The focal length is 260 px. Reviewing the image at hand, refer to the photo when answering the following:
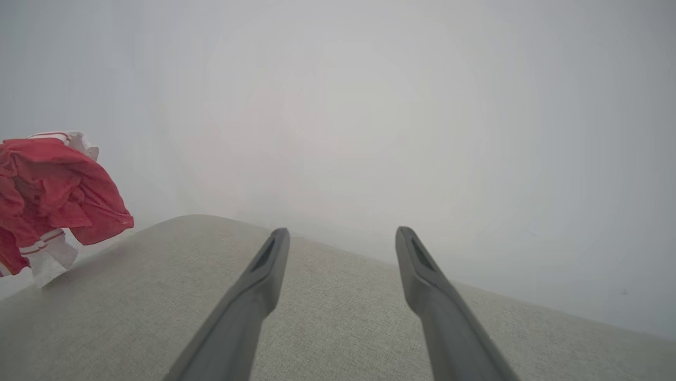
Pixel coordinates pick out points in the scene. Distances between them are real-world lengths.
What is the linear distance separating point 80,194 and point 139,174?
57.6cm

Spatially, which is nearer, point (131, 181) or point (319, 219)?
point (319, 219)

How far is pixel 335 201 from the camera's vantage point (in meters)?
0.581

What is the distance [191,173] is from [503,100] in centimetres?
80.7

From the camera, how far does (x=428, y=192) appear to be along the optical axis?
0.476 metres

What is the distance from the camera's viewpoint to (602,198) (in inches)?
14.08

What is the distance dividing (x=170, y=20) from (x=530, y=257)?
2.978ft

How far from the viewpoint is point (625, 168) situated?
33.4 cm

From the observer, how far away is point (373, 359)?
0.257 metres

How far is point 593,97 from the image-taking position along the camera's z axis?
325mm

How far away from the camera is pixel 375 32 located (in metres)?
0.418

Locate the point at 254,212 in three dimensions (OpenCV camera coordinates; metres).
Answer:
(-0.230, 0.065, 0.730)

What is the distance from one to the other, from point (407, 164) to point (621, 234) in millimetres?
323

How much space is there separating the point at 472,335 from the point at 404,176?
1.432ft

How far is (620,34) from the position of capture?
0.291 meters

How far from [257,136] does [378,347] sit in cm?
50.7

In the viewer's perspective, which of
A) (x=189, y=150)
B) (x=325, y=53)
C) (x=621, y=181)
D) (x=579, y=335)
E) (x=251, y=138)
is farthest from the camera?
(x=189, y=150)

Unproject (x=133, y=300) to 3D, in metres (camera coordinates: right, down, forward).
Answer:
(-0.278, 0.151, 0.350)

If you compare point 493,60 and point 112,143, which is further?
point 112,143

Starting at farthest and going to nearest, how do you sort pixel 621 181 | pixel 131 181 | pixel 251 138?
1. pixel 131 181
2. pixel 251 138
3. pixel 621 181

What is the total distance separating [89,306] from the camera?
13.62 inches

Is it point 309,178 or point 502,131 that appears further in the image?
point 309,178

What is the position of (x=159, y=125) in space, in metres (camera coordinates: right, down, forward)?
(-0.535, -0.194, 0.782)
